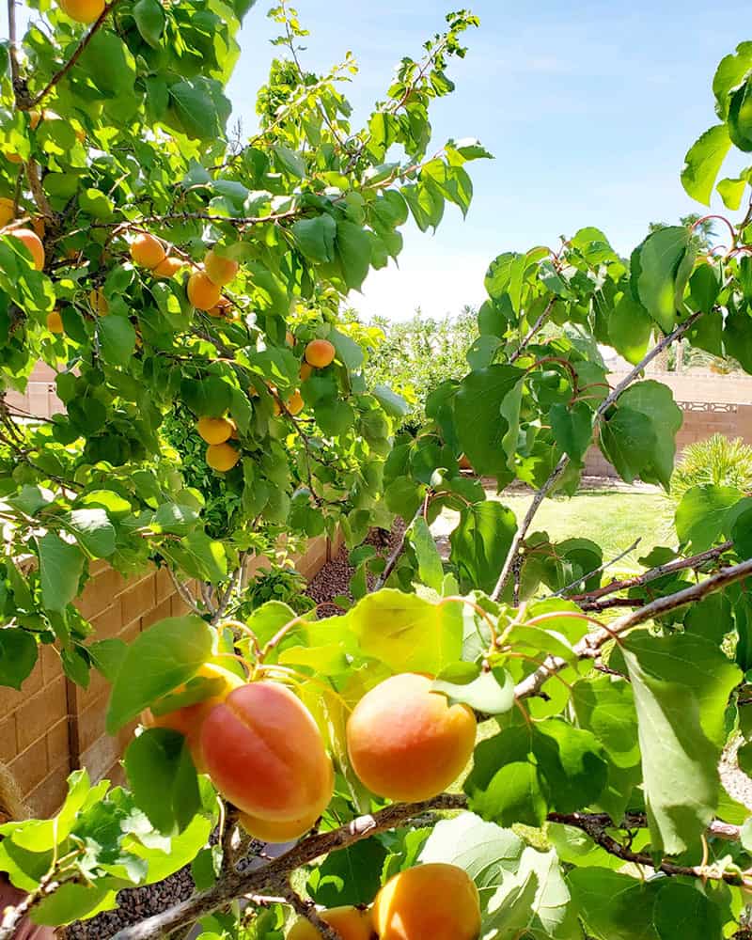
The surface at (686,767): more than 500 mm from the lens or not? No.
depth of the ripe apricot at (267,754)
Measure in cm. 33.9 cm.
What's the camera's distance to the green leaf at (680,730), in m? 0.338 m.
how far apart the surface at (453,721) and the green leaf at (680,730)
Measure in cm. 8.1 cm.
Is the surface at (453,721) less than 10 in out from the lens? No.
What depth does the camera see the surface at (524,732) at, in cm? 36.2 cm.
